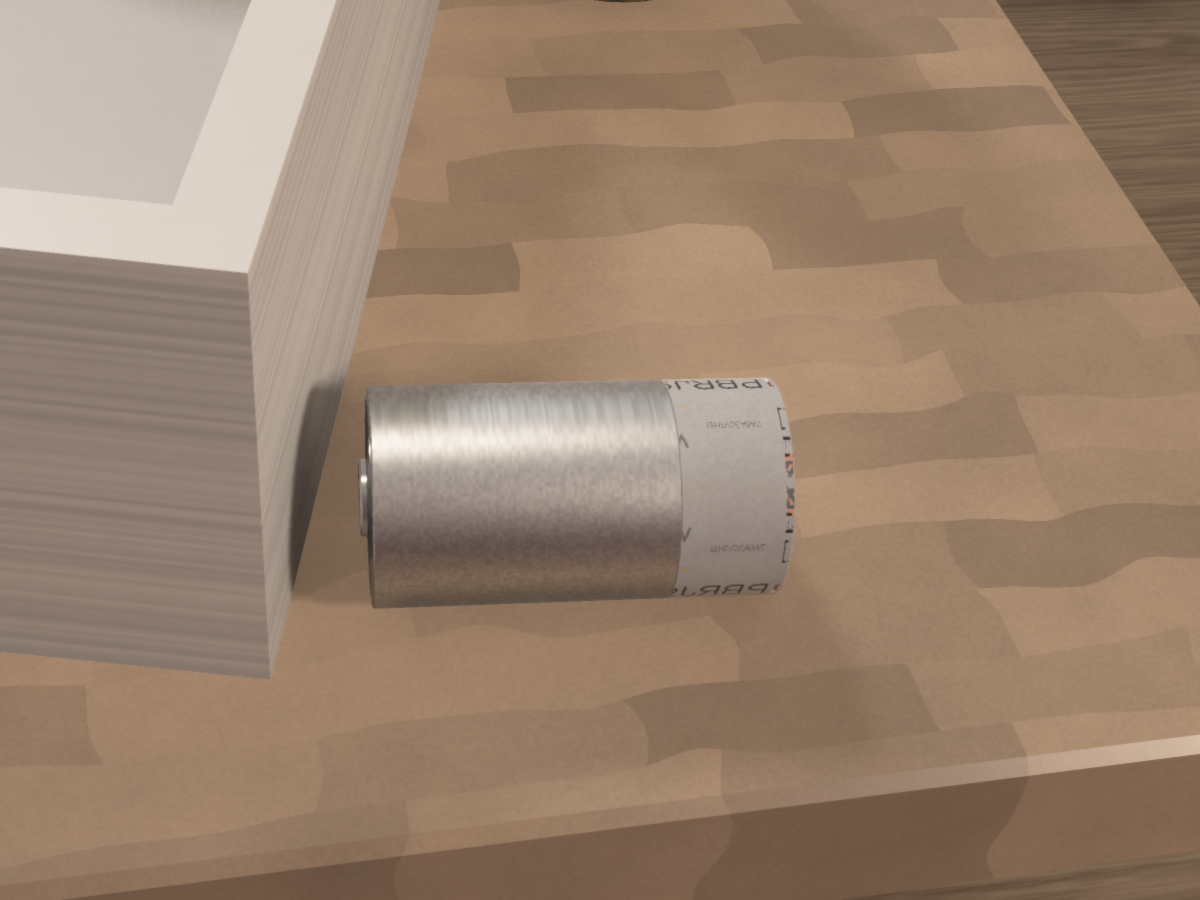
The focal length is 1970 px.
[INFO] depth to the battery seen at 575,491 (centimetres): 27.9
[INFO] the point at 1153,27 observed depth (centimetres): 177.2
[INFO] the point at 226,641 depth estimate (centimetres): 28.1
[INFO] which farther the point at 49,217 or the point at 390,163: point at 390,163
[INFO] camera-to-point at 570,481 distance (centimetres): 27.9
